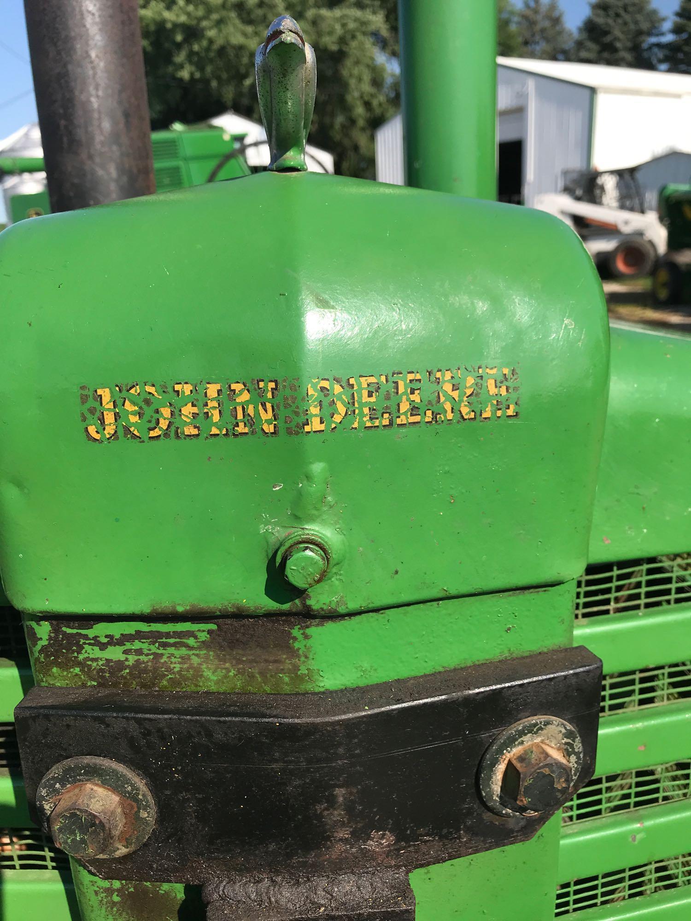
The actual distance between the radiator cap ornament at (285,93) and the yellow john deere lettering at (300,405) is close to 13.7 cm.
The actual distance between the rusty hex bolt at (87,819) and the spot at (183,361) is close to 18.6 cm.
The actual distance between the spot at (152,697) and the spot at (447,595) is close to 12.7 cm.
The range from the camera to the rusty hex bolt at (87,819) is 46.9 cm.
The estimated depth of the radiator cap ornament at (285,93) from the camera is 48.8 cm.
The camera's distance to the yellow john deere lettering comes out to 44.7 cm.
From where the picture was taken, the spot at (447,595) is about 48.0 cm away.
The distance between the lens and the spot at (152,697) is 47.9 cm.
